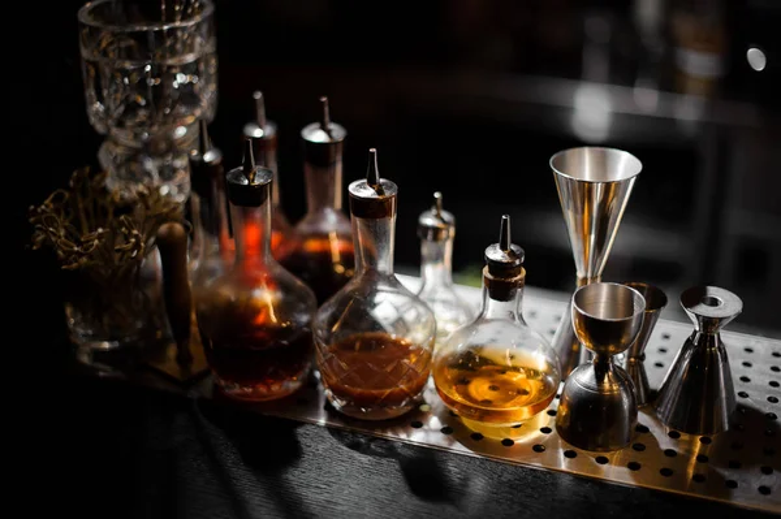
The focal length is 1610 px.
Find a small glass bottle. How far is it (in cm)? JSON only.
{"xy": [374, 318], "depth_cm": 89.7}
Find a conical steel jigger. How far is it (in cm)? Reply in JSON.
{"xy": [590, 220], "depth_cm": 87.5}
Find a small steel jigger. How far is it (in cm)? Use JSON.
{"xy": [600, 379], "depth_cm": 85.4}
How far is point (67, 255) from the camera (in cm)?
92.0
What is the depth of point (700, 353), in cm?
86.8
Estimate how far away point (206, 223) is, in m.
0.97
